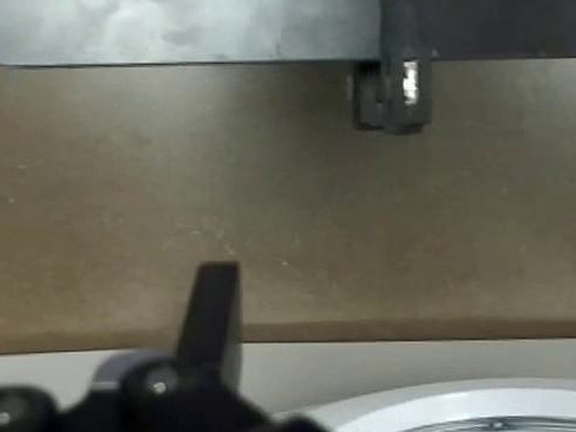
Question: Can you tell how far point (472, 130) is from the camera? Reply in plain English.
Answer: Seen from the camera, point (472, 130) lies at a depth of 115.7 centimetres.

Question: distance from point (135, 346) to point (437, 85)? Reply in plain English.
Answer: The segment joining point (135, 346) and point (437, 85) has a length of 54.1 centimetres.

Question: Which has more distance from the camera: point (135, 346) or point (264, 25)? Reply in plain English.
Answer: Between point (135, 346) and point (264, 25), the one that lies farther from the camera is point (135, 346).

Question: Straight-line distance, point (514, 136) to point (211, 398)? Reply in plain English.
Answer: The distance separating point (514, 136) and point (211, 398) is roughly 109.9 centimetres.

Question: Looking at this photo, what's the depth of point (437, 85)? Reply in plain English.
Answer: In this image, the depth of point (437, 85) is roughly 114.9 centimetres.

